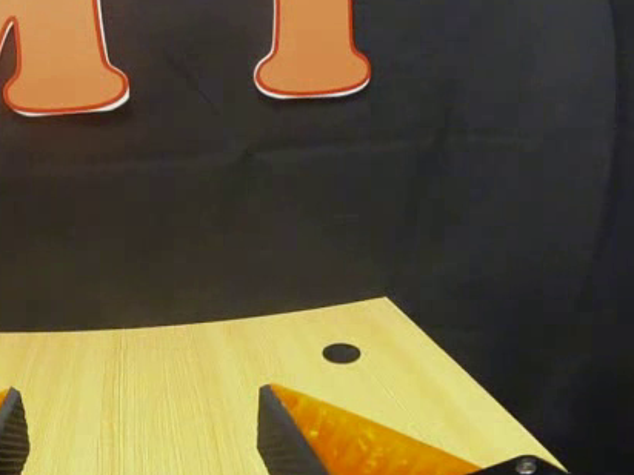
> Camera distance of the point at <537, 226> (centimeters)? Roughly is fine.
about 81 cm
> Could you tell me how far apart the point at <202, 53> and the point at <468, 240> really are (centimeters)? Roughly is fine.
about 57 cm
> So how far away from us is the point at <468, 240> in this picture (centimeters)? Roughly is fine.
about 86 cm
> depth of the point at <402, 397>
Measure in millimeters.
about 610 mm
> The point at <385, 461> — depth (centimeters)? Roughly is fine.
about 12 cm
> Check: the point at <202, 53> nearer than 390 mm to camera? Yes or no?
no
